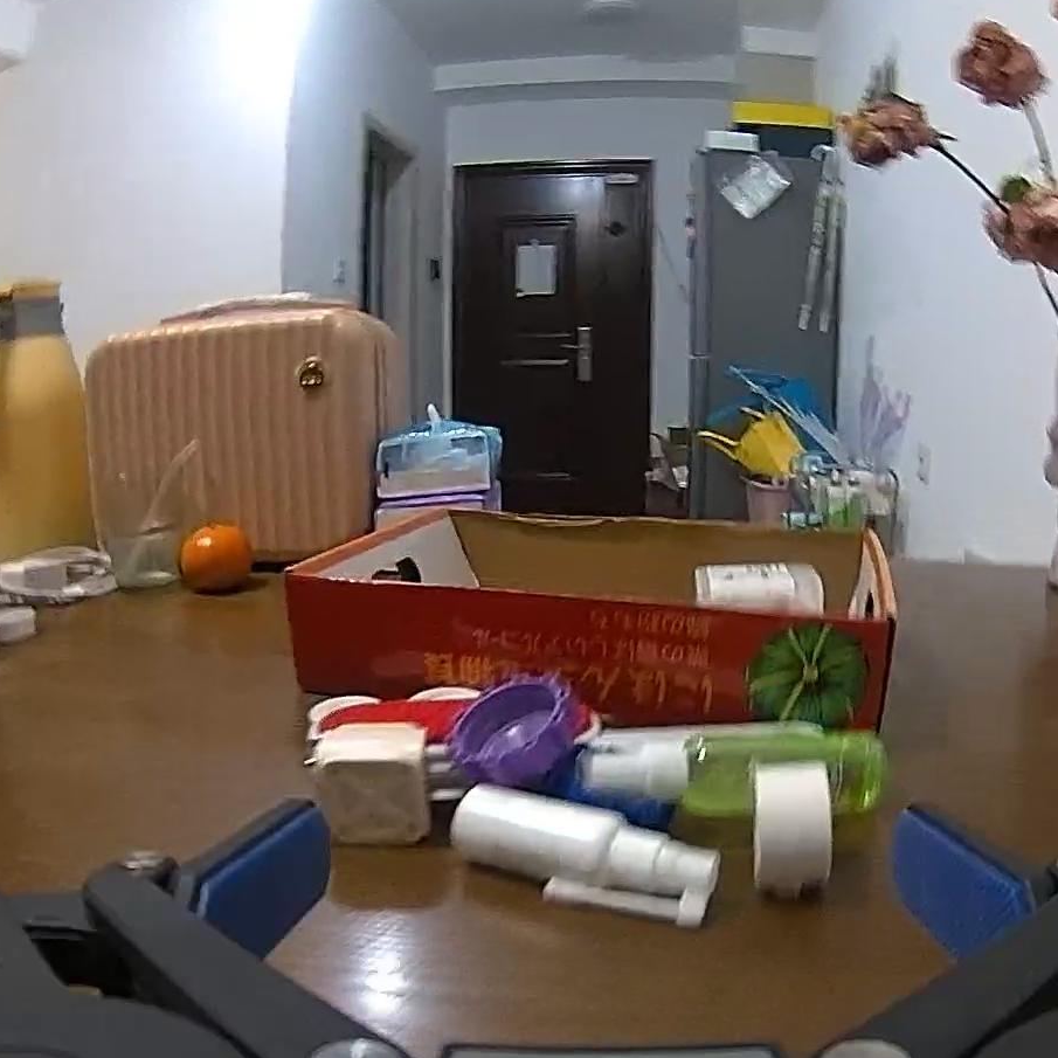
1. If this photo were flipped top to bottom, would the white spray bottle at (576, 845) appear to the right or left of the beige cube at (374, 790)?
right
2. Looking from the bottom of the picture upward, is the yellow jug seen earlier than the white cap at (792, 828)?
no
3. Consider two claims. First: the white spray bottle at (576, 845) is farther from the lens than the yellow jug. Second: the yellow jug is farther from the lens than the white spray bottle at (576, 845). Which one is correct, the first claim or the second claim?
the second claim
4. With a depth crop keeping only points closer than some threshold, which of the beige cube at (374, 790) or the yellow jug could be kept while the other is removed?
the beige cube
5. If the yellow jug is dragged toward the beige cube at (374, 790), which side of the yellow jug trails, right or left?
left
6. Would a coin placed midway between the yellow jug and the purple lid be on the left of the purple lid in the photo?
yes
